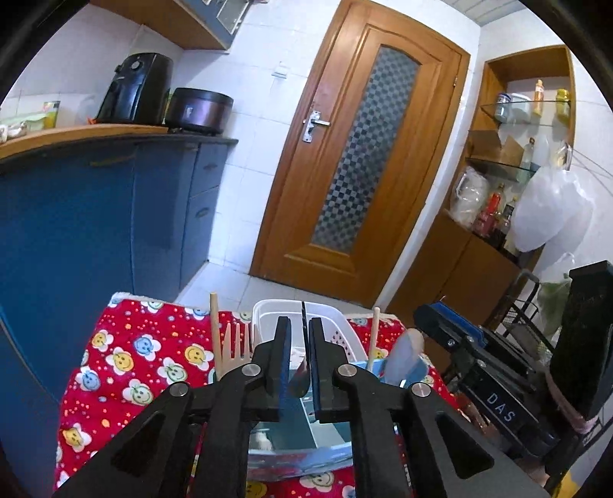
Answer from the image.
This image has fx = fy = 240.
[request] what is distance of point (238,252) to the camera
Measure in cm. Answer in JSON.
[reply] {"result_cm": 144.1}
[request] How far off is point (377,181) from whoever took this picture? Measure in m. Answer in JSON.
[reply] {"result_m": 1.214}
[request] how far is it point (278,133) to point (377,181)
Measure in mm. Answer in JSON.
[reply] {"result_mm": 597}
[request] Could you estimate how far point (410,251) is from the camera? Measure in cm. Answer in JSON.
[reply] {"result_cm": 134.8}
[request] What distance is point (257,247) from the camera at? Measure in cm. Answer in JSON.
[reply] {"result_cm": 138.9}
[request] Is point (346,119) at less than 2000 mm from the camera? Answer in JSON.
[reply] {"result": true}
